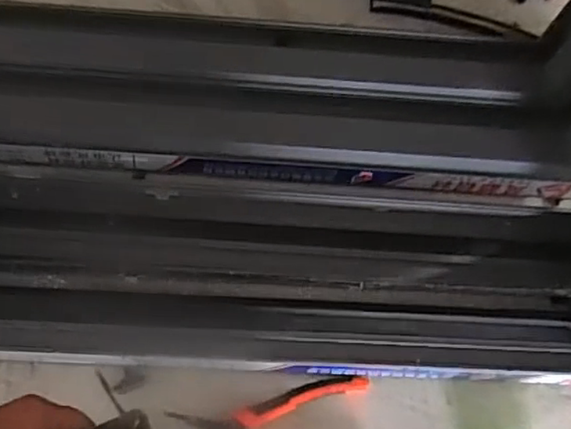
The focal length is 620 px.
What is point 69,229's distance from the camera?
19.64 inches

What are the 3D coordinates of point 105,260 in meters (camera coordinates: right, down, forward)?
(-0.151, 0.038, 0.502)

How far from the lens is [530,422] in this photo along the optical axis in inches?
22.18

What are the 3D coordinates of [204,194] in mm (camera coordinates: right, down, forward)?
(-73, -18, 534)

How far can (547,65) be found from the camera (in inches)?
23.50

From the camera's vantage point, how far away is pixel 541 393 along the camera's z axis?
1.895ft

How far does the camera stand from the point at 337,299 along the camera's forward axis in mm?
528

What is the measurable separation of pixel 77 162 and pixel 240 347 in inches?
8.50

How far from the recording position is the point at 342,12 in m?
0.662

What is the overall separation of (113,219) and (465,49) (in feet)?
1.198

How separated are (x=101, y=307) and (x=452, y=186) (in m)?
0.335

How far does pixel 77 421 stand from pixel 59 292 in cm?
30.0

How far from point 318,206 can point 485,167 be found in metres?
0.160

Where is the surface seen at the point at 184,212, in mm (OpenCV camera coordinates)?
(-89, -2, 526)

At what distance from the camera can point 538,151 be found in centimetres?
60.8

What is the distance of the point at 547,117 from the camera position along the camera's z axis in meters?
0.597

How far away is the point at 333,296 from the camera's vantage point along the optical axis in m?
0.527

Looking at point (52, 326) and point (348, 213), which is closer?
point (52, 326)

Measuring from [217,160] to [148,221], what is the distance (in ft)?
0.292

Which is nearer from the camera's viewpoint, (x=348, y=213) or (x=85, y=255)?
(x=85, y=255)
